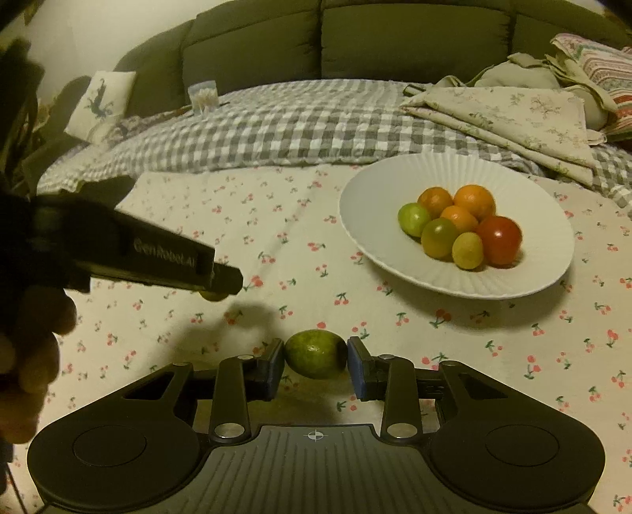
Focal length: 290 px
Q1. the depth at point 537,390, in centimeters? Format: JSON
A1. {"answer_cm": 13.7}

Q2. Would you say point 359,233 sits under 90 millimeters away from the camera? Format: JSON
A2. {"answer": false}

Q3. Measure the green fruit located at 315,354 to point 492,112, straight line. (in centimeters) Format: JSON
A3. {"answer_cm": 46.7}

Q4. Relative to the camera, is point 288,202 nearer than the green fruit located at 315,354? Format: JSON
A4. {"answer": false}

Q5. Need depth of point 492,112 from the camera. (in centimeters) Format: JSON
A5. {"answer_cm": 35.9}

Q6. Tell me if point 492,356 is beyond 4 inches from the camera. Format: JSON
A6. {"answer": true}

